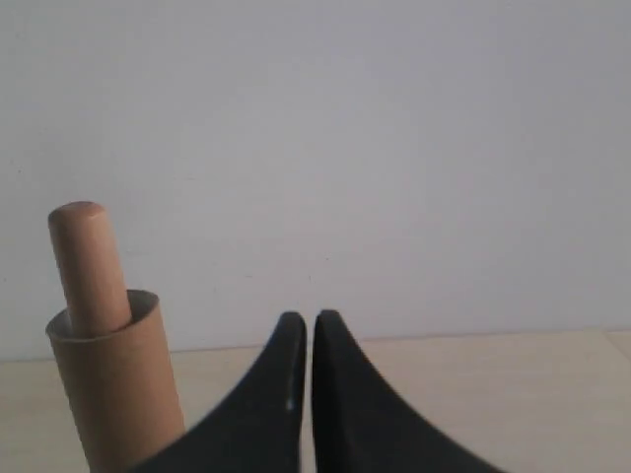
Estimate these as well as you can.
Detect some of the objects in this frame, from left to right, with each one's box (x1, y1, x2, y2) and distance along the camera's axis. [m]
1. brown cylindrical cup: [46, 290, 184, 473]; 0.223 m
2. brown wooden rod: [48, 202, 131, 338]; 0.210 m

